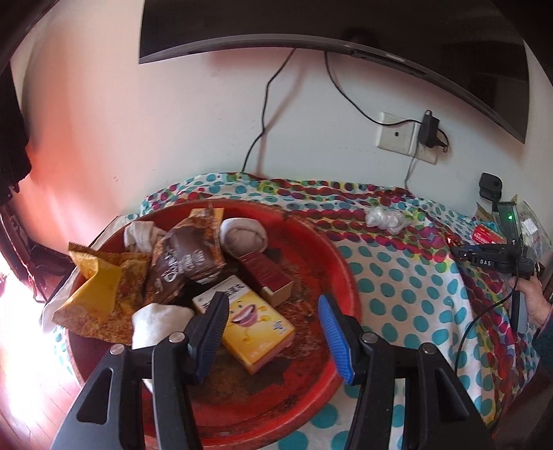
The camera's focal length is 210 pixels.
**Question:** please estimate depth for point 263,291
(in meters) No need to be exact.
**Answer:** 0.21

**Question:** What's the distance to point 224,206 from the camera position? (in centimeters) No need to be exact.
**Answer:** 32

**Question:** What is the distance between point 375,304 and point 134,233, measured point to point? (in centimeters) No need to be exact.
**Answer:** 32

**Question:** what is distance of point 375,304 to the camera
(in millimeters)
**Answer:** 224

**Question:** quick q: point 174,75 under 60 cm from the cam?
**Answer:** yes

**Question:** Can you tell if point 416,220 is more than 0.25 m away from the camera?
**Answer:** yes

